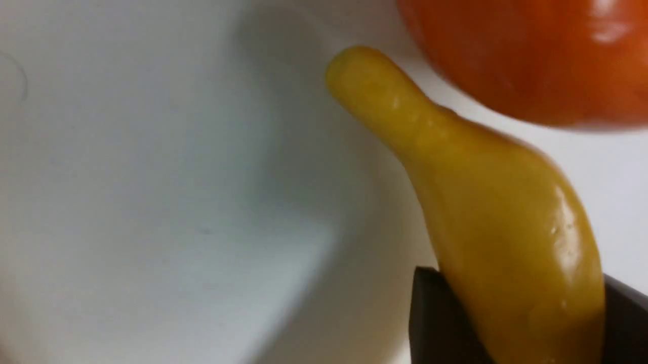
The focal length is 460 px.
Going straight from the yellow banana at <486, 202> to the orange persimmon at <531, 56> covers 2.7cm.
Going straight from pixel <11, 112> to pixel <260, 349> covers 9.1cm.
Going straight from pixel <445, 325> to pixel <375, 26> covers 7.0cm.
